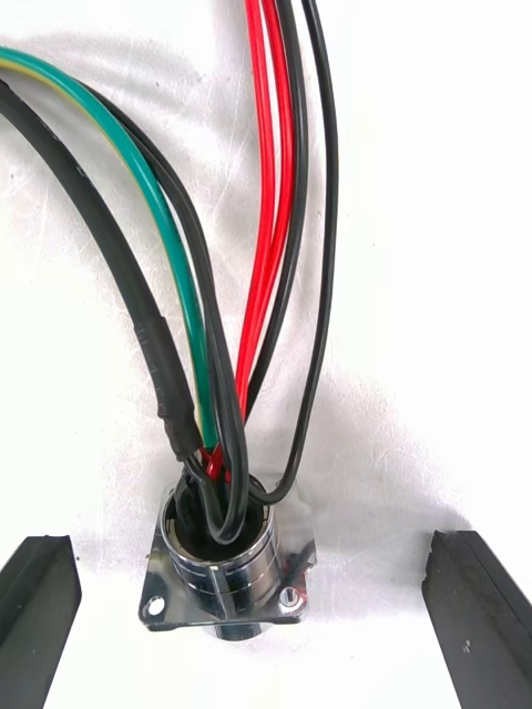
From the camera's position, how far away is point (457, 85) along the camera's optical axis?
7.5cm

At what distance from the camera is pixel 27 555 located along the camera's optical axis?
0.10 meters

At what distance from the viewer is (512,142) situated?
0.246ft

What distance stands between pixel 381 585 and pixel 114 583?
7.3 cm

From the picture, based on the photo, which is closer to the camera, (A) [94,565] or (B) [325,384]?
(B) [325,384]

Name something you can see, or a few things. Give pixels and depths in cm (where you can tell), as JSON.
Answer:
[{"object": "green wire", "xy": [141, 160]}, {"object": "round metal socket", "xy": [223, 565], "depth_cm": 8.2}, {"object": "red wires", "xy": [264, 166]}]

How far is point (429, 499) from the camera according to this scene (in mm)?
94

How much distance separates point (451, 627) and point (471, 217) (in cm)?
8.7

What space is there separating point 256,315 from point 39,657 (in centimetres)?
8.4

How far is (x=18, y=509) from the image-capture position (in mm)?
122

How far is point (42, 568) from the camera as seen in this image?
94mm

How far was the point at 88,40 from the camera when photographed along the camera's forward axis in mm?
87

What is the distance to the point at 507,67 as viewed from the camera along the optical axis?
73mm

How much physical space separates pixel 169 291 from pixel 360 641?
0.10 meters

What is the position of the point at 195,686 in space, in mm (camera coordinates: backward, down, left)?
(-124, 96, 19)

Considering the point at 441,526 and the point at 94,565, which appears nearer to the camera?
the point at 441,526

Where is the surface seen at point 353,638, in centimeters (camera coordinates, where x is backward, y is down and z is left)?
(-10.7, 7.1, -2.3)
